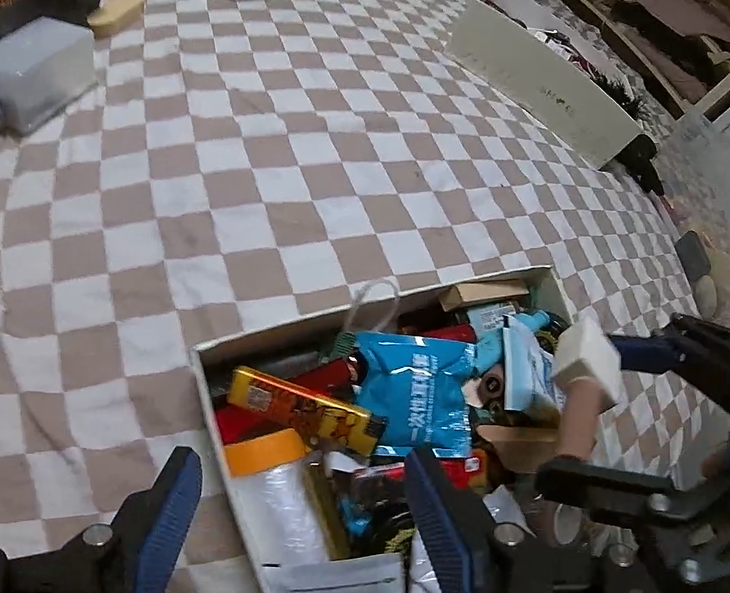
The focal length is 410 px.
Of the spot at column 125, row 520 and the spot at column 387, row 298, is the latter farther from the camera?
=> Yes.
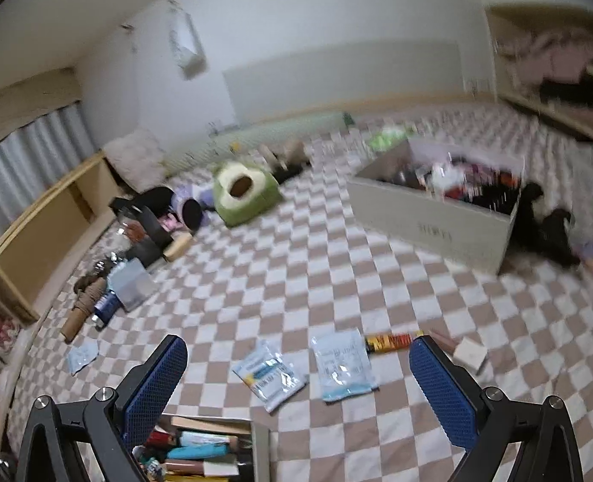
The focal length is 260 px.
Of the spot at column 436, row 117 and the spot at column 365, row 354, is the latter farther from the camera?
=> No.
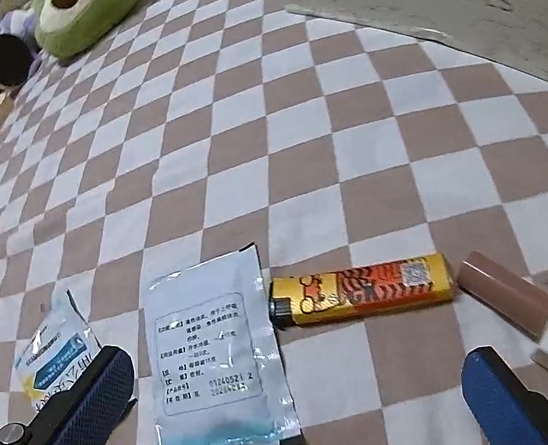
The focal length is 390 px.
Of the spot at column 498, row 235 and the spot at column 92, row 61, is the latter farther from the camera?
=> Yes.
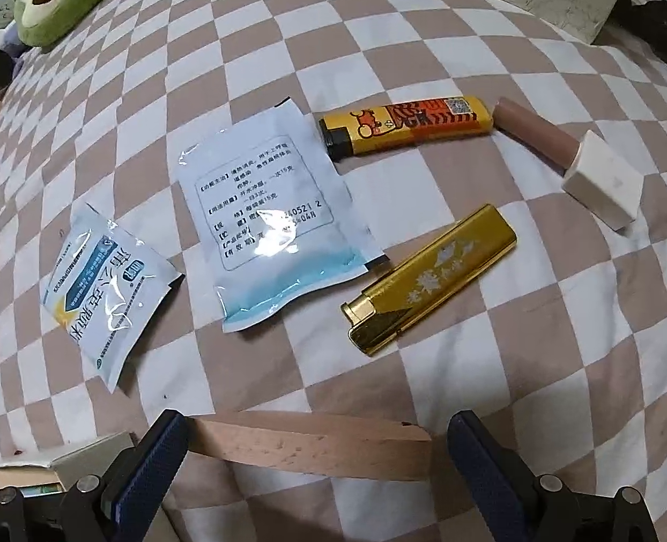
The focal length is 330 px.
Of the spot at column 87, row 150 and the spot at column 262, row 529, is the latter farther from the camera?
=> No.
